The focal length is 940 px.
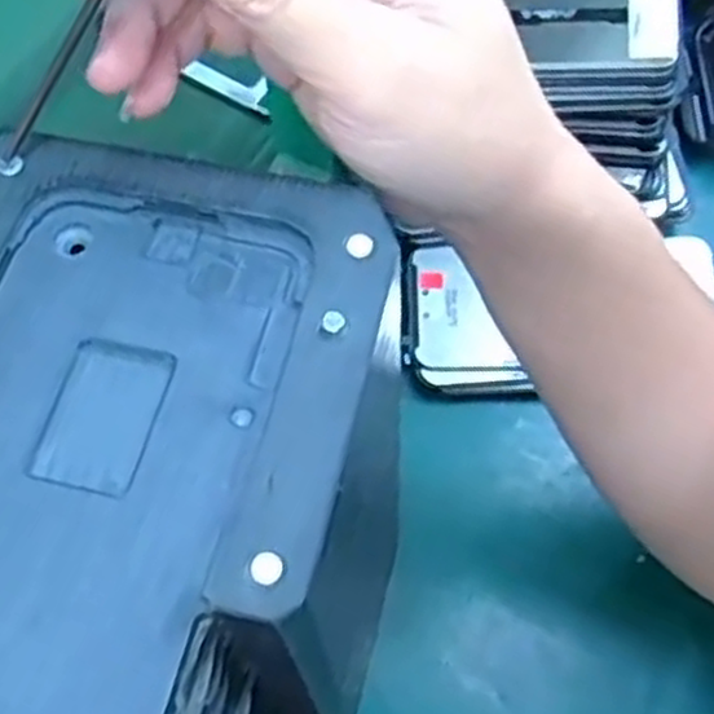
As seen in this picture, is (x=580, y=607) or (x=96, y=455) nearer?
(x=96, y=455)

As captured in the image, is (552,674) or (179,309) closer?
(179,309)

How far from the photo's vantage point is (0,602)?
193 mm

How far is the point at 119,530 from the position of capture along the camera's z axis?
199 millimetres

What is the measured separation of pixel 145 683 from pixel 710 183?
460 millimetres

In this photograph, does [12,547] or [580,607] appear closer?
[12,547]

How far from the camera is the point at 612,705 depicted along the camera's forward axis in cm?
43.0

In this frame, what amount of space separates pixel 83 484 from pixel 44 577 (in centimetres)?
2.1

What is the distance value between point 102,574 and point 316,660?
25.3cm

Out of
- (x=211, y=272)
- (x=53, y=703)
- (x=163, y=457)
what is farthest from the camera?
(x=211, y=272)

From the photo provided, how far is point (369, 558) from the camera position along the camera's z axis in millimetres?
455

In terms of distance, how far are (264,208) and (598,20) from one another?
0.31 meters

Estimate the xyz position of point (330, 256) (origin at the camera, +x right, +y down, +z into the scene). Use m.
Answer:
(-0.006, -0.024, 0.224)

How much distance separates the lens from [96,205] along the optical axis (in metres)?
0.23

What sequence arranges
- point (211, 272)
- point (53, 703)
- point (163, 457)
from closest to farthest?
point (53, 703)
point (163, 457)
point (211, 272)

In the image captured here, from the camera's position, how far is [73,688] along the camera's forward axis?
18.5 centimetres

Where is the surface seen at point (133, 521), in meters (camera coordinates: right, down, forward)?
(-0.047, 0.034, 0.200)

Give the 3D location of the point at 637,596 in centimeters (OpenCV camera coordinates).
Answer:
(13.0, 11.1, 45.2)

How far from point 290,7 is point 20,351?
0.332 feet

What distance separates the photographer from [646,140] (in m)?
0.47

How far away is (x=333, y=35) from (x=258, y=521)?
0.346 ft

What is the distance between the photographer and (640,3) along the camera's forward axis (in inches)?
18.22

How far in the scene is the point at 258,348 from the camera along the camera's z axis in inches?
8.58
